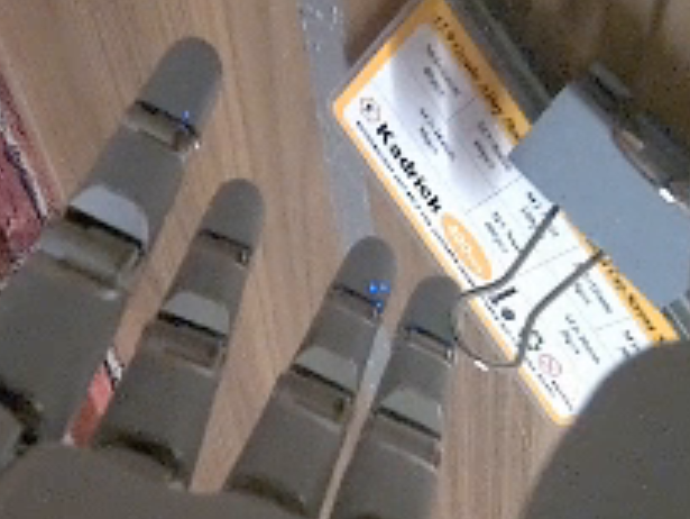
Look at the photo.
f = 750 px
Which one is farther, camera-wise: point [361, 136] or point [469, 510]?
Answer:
point [469, 510]
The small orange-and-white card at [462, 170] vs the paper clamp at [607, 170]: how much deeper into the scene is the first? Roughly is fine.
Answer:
around 4 centimetres
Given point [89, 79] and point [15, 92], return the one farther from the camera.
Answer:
point [15, 92]
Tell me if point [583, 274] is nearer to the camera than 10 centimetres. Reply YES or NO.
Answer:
NO
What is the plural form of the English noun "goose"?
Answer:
Geese
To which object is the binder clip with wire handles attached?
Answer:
The binder clip is attached to the package bearing the printed label.
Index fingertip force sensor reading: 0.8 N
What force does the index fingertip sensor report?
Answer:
The index fingertip sensor reports a force of 0.8 N.
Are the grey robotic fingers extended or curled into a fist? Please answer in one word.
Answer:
Extended
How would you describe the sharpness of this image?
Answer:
Somewhat blurry and grainy
